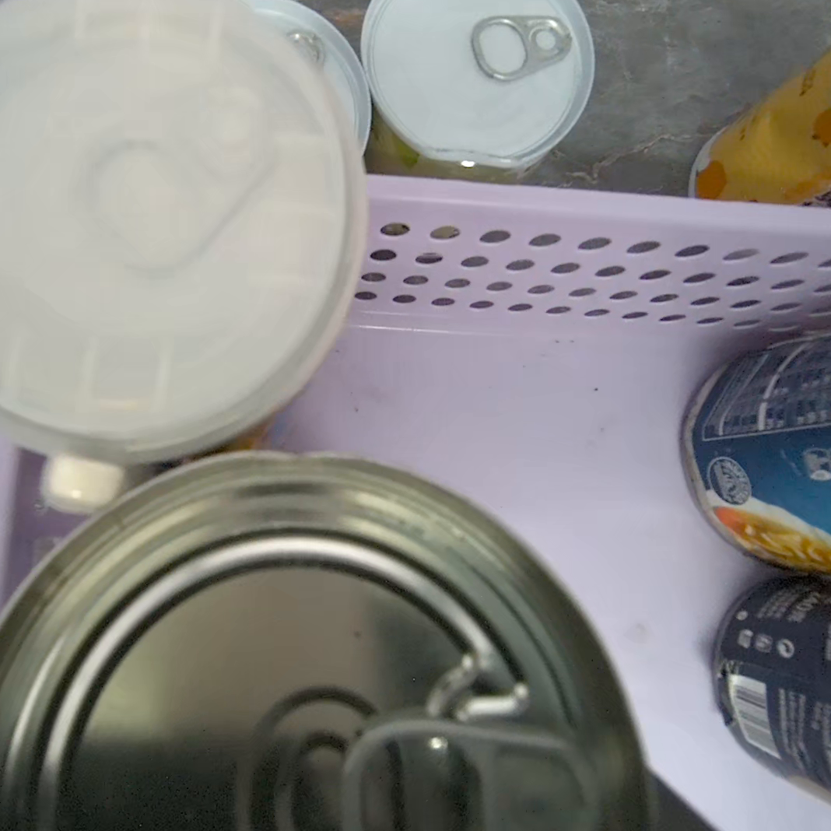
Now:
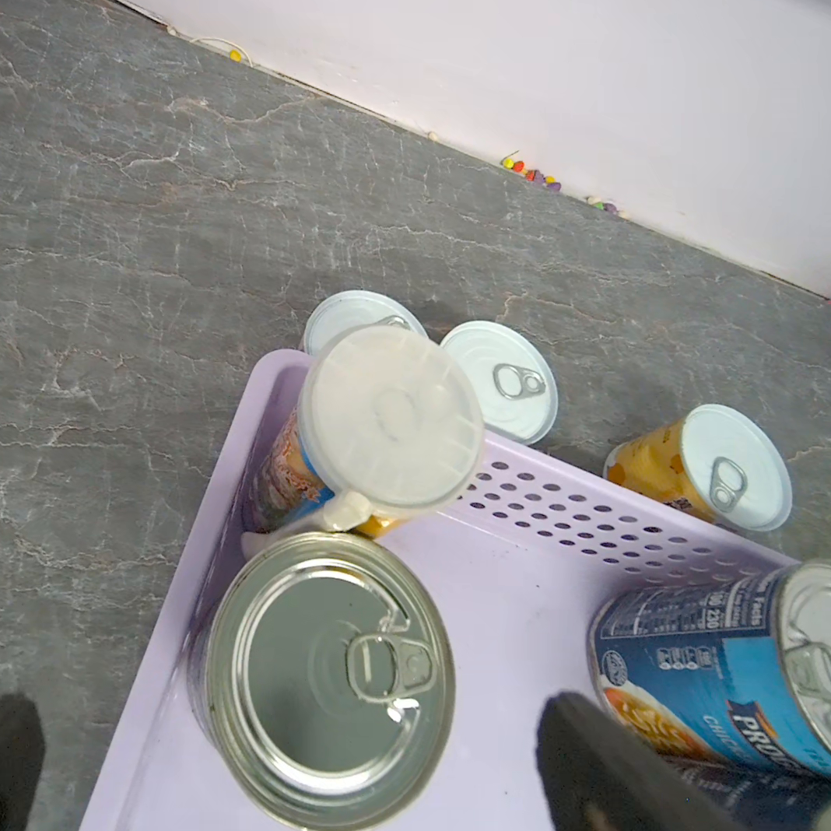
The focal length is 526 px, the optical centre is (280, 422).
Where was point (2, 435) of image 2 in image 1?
out of view
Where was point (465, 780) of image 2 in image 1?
hidden
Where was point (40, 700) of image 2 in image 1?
out of view
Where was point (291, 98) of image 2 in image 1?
out of view
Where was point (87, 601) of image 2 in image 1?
out of view
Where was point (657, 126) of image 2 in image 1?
out of view
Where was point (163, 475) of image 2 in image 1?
hidden
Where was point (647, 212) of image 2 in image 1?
out of view
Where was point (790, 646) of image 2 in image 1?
out of view
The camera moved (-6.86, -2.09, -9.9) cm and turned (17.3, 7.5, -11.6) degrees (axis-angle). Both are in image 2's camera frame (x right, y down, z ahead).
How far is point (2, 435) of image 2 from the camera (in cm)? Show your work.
Match in image 1: out of view, so can't triangulate
Estimated depth ≈ 29.0 cm
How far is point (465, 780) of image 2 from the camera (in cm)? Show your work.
Match in image 1: hidden, so can't triangulate
Estimated depth ≈ 27.1 cm
